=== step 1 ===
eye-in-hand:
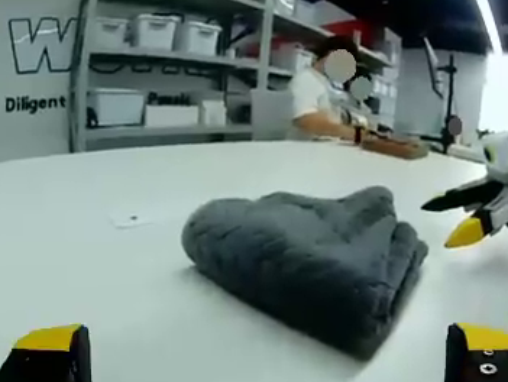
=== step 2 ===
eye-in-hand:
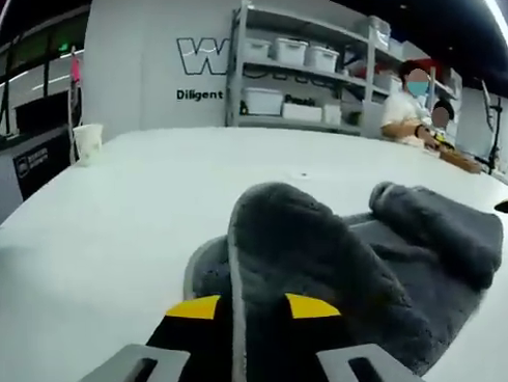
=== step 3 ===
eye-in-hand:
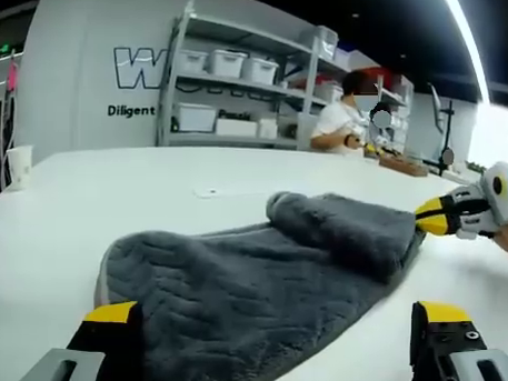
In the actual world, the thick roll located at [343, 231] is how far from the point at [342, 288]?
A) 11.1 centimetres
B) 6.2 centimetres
B) 6.2 centimetres
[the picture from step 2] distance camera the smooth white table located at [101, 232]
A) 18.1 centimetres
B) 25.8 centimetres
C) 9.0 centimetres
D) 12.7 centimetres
A) 18.1 centimetres
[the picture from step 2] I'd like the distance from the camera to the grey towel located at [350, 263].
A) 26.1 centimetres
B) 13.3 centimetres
B) 13.3 centimetres
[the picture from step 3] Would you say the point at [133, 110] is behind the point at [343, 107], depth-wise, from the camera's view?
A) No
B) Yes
B) Yes
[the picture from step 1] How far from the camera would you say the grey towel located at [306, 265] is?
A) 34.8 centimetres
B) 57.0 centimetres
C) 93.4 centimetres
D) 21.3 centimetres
D) 21.3 centimetres
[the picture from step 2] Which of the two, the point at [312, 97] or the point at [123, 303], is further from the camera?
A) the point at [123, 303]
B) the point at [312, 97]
B) the point at [312, 97]
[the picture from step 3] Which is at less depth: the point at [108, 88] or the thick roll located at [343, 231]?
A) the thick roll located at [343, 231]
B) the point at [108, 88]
A) the thick roll located at [343, 231]
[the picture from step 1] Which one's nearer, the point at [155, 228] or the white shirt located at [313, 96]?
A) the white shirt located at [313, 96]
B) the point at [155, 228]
B) the point at [155, 228]
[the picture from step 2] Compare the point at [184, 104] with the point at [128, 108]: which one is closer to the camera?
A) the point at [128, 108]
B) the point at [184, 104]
A) the point at [128, 108]
